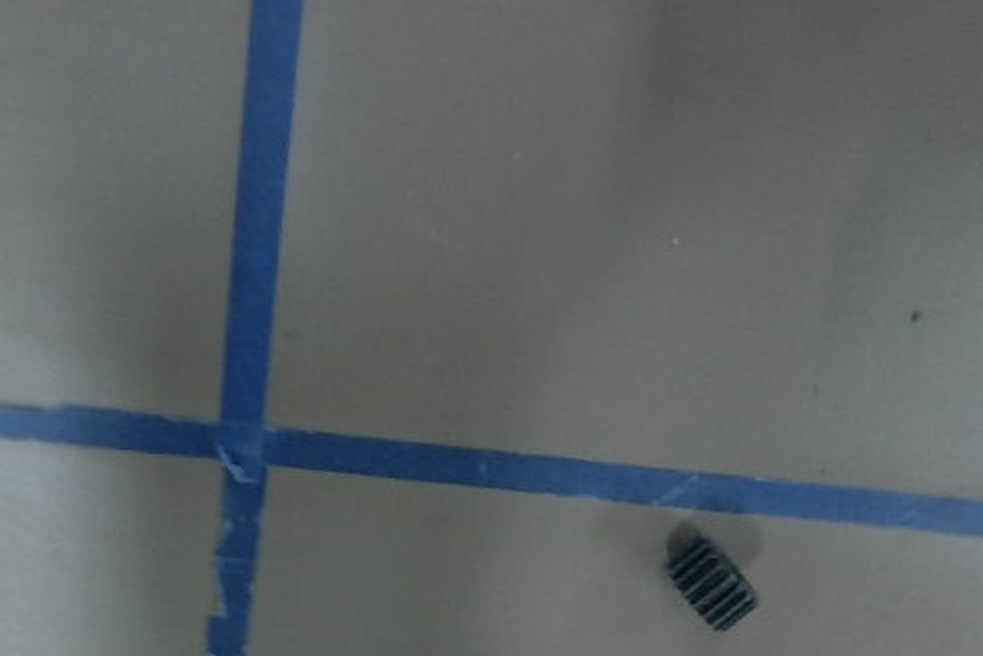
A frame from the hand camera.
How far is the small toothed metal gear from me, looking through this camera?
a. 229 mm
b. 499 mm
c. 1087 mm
a
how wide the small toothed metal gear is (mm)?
14 mm.
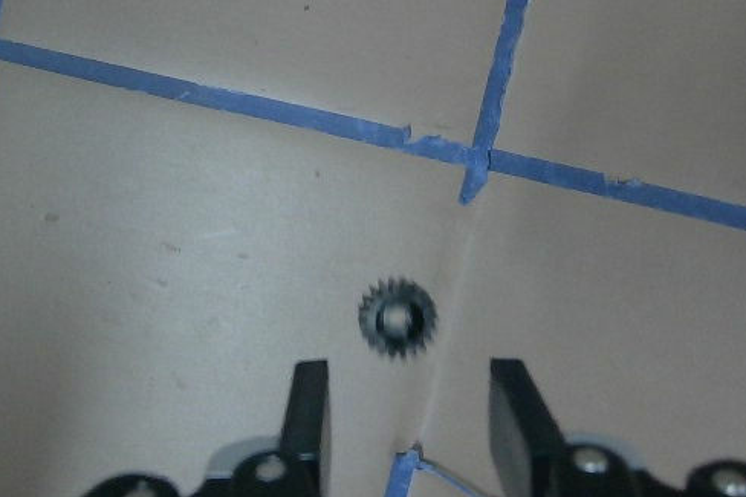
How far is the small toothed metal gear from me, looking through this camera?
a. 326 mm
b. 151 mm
a
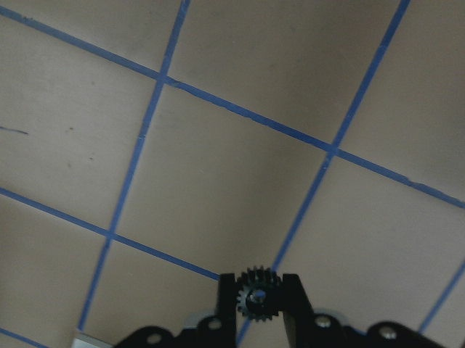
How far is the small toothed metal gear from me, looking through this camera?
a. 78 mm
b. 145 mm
b
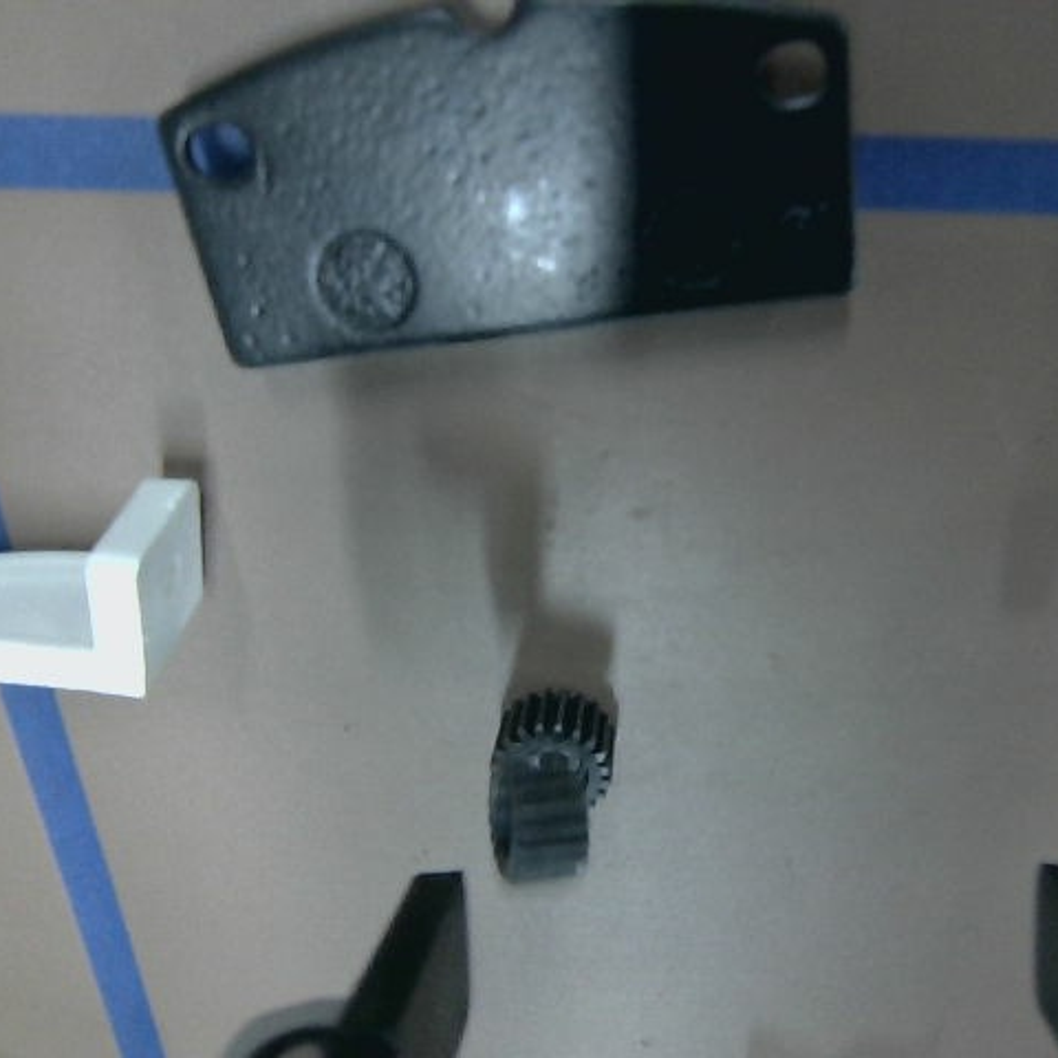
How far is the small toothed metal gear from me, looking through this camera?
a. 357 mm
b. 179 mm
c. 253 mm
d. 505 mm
b
